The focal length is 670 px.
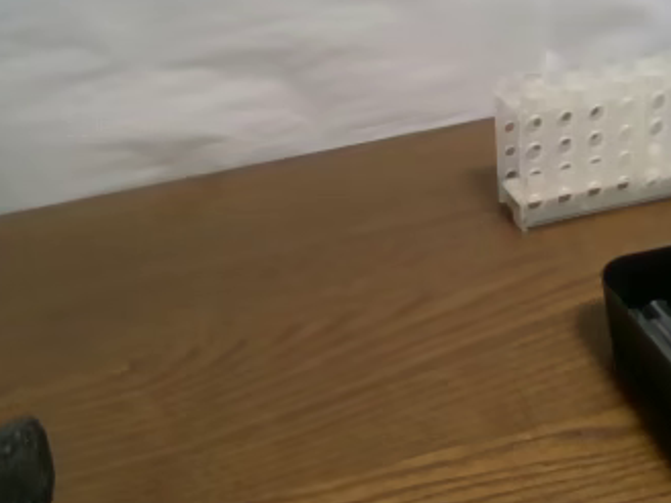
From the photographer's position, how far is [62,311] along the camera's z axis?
0.478 m

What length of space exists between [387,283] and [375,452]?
14.1 centimetres

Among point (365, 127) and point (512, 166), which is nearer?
point (512, 166)

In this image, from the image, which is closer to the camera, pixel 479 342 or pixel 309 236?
pixel 479 342

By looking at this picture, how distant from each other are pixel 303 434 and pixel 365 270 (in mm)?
145

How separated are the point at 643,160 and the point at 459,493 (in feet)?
0.969

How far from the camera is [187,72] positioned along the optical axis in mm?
588

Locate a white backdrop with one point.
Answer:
(138, 13)

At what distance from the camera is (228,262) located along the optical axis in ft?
1.626

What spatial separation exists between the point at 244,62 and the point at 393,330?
31.0 cm

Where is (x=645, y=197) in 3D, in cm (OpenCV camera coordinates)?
(22.9, -4.0, 47.7)

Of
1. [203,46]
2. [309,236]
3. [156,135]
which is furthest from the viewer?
[156,135]

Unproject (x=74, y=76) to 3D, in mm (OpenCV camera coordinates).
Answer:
(-226, -153, 579)

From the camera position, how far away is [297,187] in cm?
58.6

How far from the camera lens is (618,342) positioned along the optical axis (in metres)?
0.337

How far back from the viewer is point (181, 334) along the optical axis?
0.433 metres

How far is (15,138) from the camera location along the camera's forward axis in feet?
1.974

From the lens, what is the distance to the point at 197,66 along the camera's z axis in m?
0.587
